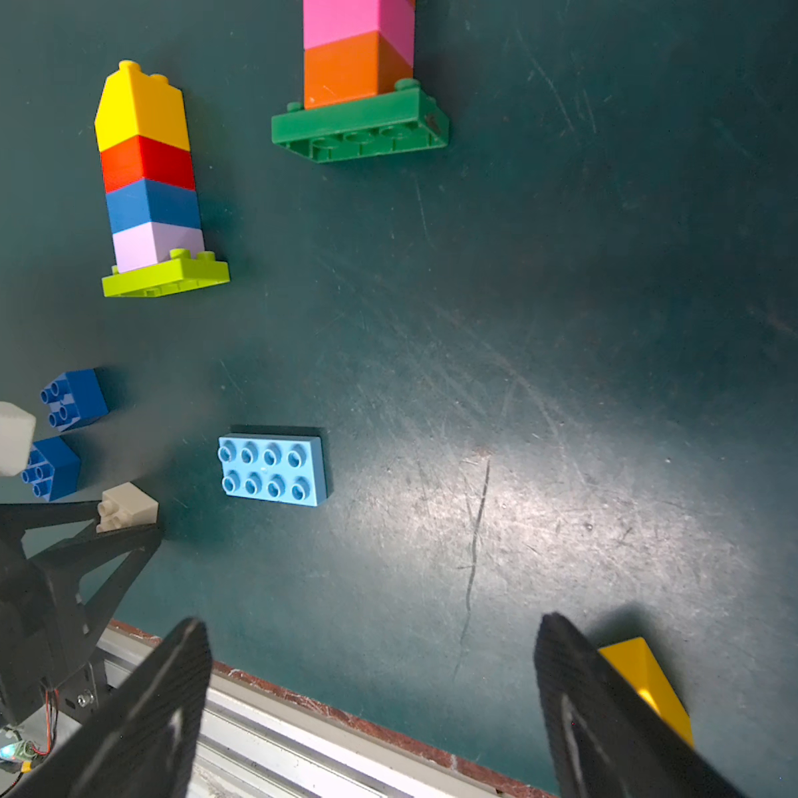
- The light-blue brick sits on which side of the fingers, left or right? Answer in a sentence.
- It's left for the light-blue brick.
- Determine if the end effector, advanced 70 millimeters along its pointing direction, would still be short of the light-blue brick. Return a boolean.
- true
